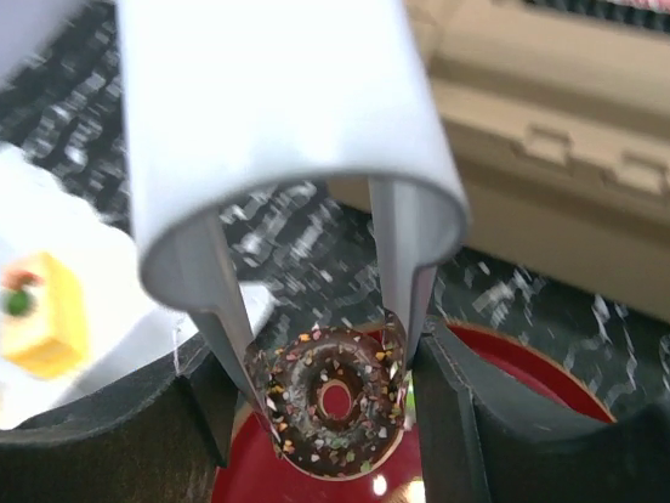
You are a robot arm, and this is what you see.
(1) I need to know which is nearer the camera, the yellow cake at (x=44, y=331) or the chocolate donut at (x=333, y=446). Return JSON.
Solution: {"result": "chocolate donut"}
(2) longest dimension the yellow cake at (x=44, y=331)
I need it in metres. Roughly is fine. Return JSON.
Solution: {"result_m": 0.07}
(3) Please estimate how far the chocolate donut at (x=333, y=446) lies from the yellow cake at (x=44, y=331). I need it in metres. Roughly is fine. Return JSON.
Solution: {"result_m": 0.21}
